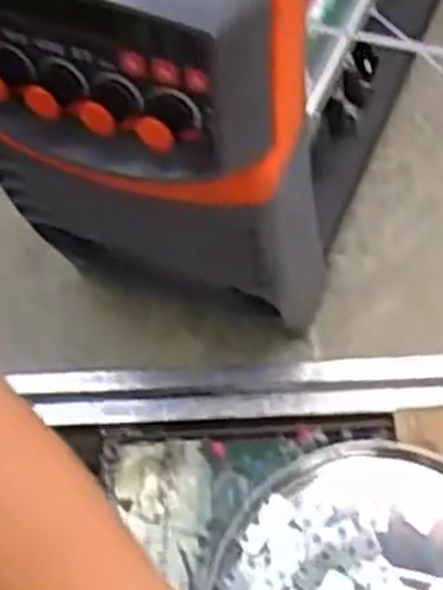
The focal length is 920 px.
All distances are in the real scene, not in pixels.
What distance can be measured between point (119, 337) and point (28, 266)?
91 mm

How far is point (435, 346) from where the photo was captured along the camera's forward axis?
651 millimetres

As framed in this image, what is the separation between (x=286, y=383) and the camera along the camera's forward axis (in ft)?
2.134

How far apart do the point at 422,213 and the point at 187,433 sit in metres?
0.249

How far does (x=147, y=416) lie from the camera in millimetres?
650

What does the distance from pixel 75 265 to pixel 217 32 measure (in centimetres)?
33.3

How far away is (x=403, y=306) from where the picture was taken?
66.9cm

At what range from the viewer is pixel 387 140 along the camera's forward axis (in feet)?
2.401

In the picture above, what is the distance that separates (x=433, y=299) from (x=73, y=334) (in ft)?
0.881

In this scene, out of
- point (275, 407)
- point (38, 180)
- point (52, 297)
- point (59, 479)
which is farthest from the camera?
point (52, 297)

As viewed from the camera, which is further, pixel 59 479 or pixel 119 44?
pixel 119 44

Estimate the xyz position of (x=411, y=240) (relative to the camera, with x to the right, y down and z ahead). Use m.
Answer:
(0.145, -0.042, 0.690)

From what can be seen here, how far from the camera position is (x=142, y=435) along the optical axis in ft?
2.047

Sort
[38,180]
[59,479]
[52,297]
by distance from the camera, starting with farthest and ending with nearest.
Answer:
1. [52,297]
2. [38,180]
3. [59,479]

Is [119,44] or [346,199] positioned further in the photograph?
[346,199]

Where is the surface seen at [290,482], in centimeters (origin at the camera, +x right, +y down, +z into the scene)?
(4.4, 11.7, 58.8)

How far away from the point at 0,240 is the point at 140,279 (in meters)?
0.134

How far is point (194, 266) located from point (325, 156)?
0.147m

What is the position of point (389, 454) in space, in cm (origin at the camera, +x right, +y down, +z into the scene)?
(10.6, 10.1, 58.6)

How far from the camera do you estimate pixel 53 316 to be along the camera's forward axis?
70.5 cm

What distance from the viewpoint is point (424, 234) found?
0.691 meters

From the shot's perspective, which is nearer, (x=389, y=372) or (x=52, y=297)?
(x=389, y=372)

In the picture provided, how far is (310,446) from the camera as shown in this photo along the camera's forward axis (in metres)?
0.595
